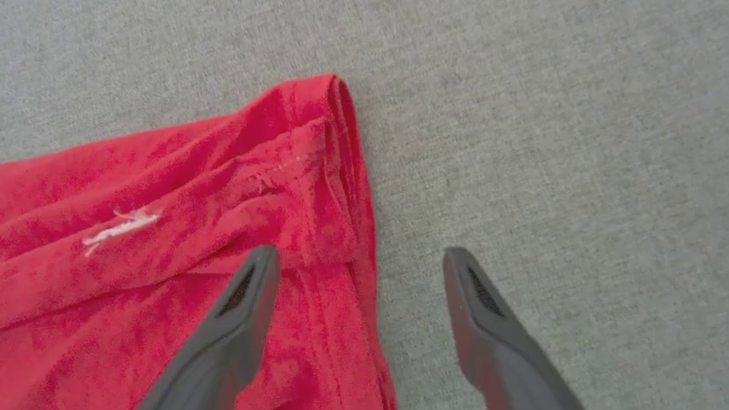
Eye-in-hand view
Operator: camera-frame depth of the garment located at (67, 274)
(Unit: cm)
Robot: 14.3 cm.
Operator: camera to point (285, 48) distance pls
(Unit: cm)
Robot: 16.4 cm.
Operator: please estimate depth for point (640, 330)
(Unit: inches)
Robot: 5.1 in.
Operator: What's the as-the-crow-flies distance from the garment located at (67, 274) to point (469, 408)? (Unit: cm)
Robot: 13.9 cm.
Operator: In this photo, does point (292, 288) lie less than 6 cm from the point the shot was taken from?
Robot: Nope.
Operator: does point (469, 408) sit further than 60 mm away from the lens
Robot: Yep.
